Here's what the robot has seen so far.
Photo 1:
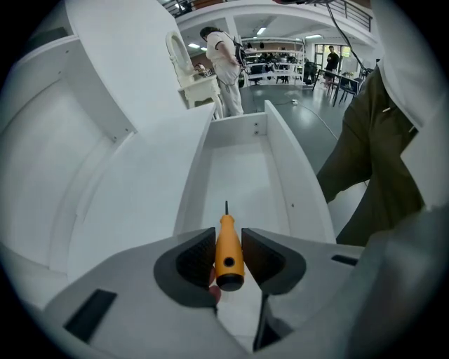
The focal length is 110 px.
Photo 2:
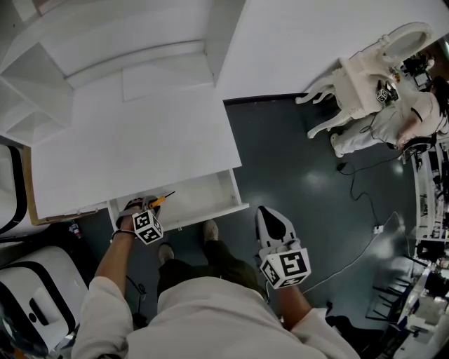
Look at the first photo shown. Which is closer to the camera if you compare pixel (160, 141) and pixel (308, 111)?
Pixel (160, 141) sits closer.
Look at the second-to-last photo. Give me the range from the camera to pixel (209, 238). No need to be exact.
Depth: 84 mm.
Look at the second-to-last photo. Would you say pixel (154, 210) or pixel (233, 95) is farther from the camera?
It would be pixel (233, 95).
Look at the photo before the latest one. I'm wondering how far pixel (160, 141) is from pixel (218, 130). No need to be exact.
Estimated: 188 mm.
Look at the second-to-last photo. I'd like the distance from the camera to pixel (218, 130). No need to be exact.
337 mm.
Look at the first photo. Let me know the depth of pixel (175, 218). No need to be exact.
106 mm.
